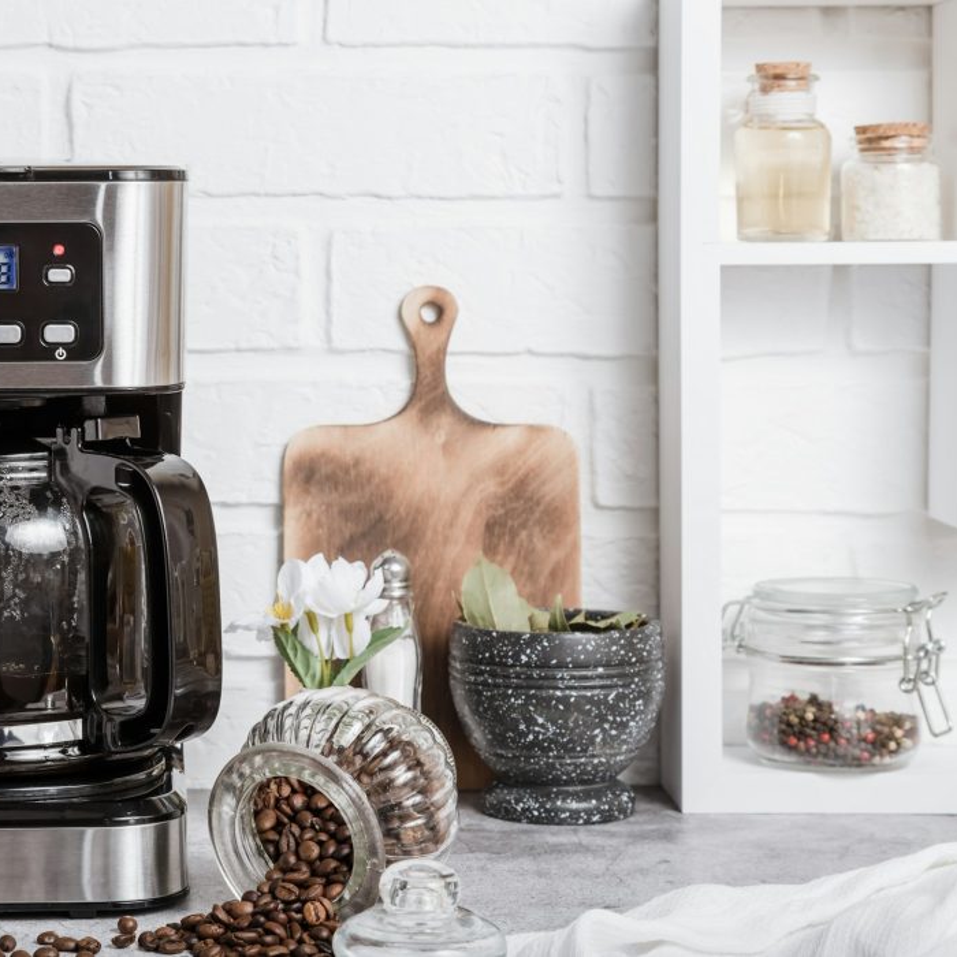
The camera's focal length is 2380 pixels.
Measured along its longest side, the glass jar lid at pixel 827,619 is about 0.10 metres.
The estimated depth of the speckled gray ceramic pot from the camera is 1.23 metres.
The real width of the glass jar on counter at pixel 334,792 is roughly 0.10 metres.
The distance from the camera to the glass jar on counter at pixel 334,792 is 1.07 metres.
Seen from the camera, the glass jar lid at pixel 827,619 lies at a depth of 1.27 metres.
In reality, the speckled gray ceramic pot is 0.13 metres wide.
